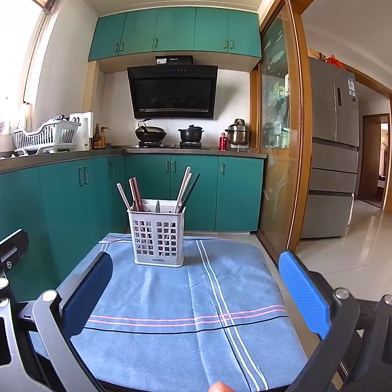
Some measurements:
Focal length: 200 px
**Tell me the distance between the camera and the white slotted utensil holder at (x=159, y=237). Use cm. Write numbers in words.**
fifty-one centimetres

**Tell me the distance between the camera and the blue striped cloth at (x=186, y=309). Use cm. Write numbers in words.**
thirty-seven centimetres

**Tell me the distance between the camera and point (x=42, y=117). Use cm. Write numbers in words.**
one hundred thirteen centimetres

